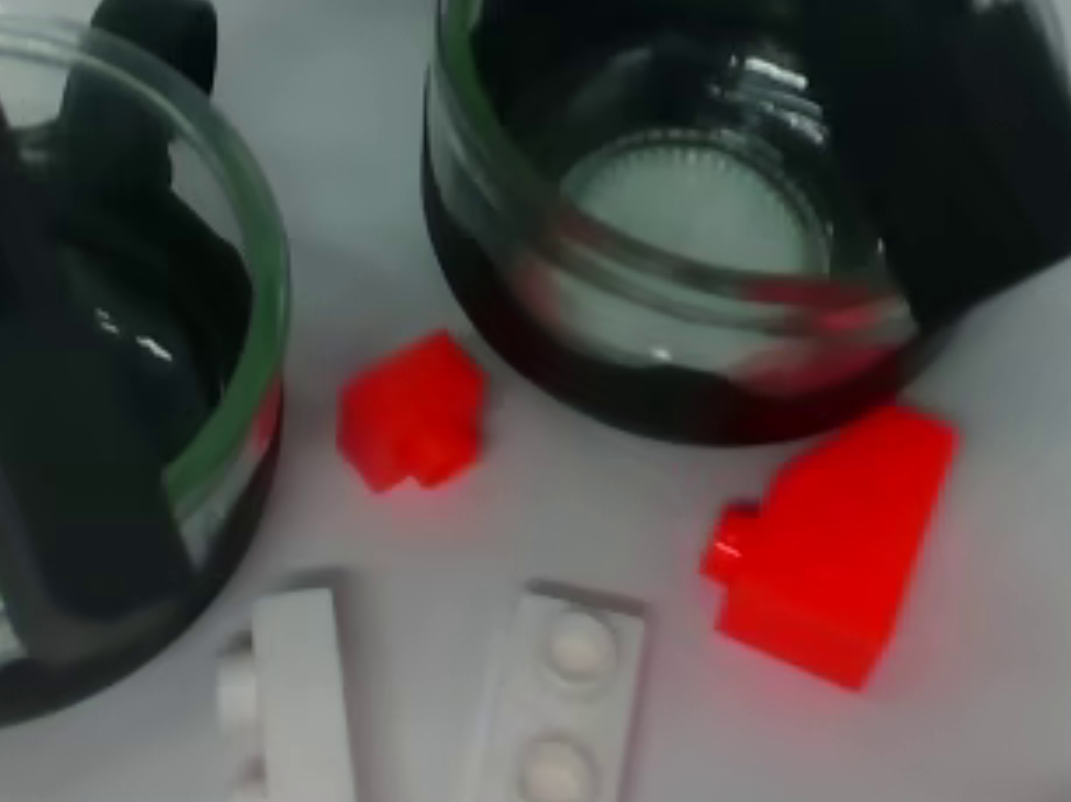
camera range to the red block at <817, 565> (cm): 25
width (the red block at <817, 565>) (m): 0.02
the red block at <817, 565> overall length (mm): 30
